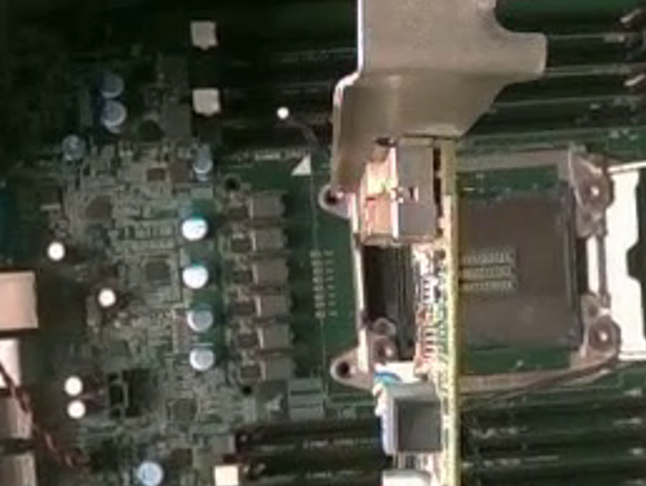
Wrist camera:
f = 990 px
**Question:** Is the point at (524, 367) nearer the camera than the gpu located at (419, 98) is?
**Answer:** No.

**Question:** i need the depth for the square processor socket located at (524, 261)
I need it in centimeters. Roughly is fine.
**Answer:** 32

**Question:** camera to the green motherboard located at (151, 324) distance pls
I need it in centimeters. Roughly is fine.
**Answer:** 32

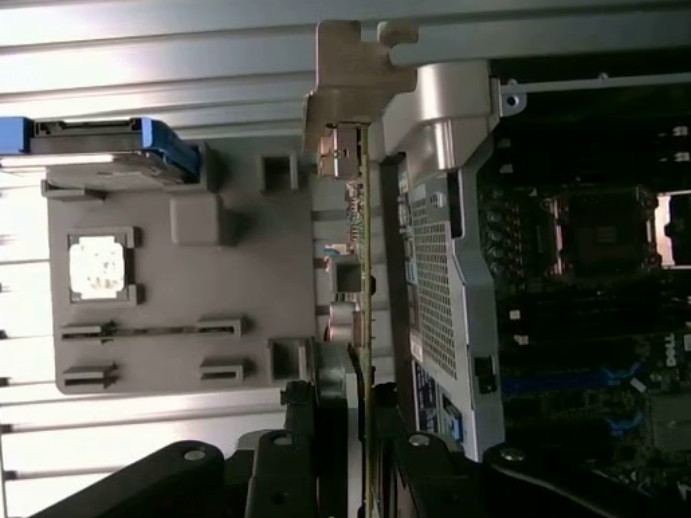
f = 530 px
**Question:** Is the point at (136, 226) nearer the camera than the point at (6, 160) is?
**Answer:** No.

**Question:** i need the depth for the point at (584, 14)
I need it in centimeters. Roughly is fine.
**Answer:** 46

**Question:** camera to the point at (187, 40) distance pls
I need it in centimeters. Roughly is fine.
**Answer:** 43

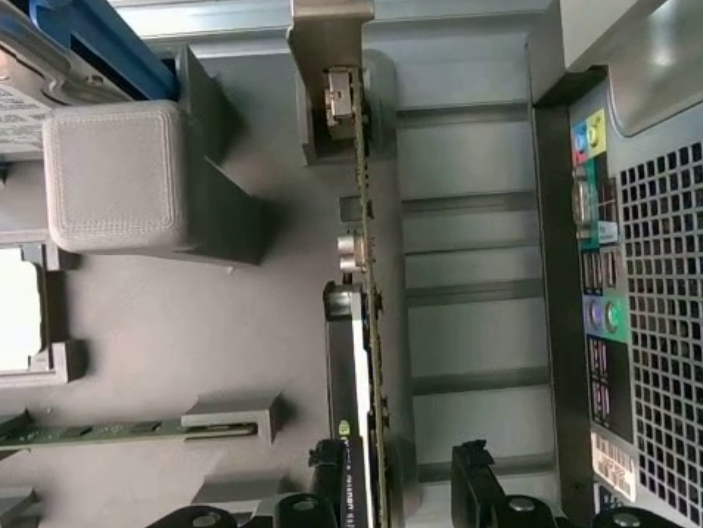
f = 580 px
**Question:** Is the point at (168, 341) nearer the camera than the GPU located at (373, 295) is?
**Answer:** No.

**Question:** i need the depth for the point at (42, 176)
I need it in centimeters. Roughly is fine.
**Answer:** 26

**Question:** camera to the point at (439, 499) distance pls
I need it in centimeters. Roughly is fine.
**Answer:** 26

